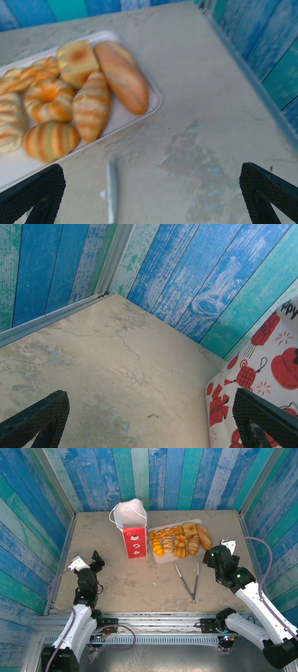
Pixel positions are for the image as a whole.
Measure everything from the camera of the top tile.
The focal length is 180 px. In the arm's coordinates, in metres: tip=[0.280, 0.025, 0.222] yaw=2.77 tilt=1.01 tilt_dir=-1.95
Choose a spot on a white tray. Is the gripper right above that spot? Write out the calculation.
White tray: pixel (13, 168)
Going straight down, the gripper lands at: (152, 202)
Error right in the image ~ -0.235 m
Error up in the image ~ 0.051 m
Image right, in the arm's axes = (cos(yaw), sin(yaw)) = (cos(2.77), sin(2.77)) = (-0.932, 0.363)
Image up, in the arm's axes = (-sin(yaw), cos(yaw)) = (-0.363, -0.932)
Move = error right * image right + error up * image up = -0.235 * (-0.932, 0.363) + 0.051 * (-0.363, -0.932) = (0.201, -0.133) m
Goal = tip + move = (0.280, 0.025) + (0.201, -0.133) = (0.481, -0.108) m
Length of the move = sqrt(0.201**2 + (-0.133)**2) = 0.241 m
Lined up (within 0.02 m)? 0.241 >= 0.02, so no
